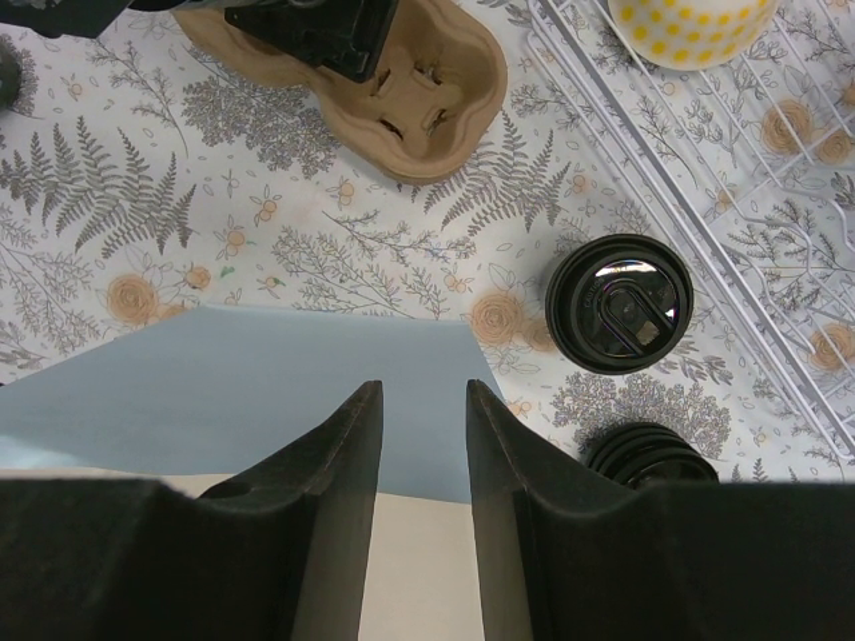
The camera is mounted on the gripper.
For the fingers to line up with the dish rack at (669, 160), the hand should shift 19 centimeters to the right.
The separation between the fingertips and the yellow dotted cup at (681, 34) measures 33 centimeters.
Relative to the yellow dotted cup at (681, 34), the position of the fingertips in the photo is lower.
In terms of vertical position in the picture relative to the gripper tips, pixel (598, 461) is further down.
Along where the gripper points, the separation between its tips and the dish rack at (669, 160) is 28 centimeters.
